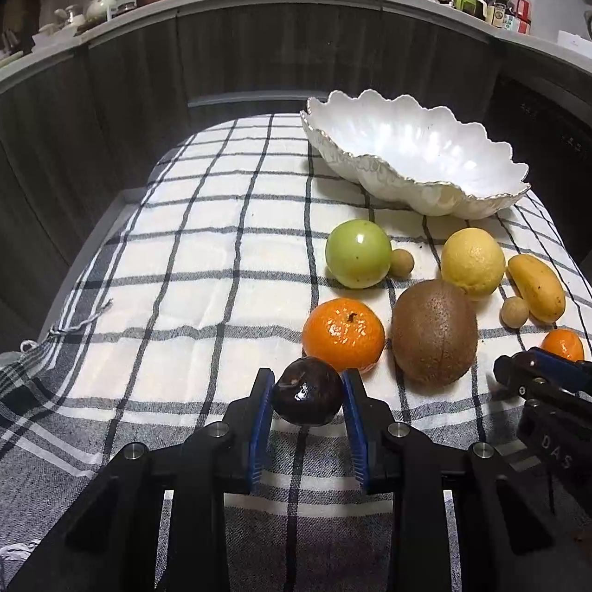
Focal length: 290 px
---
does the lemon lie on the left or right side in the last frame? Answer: Right
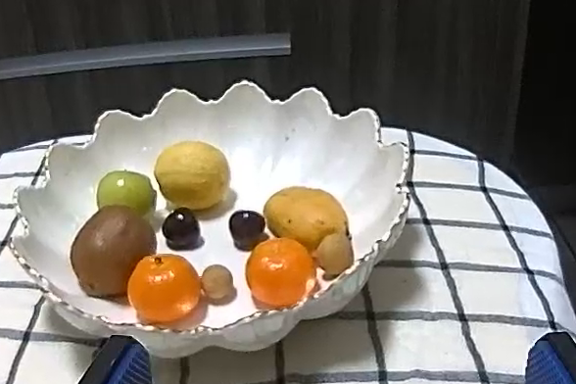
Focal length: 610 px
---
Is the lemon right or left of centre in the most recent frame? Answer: Left
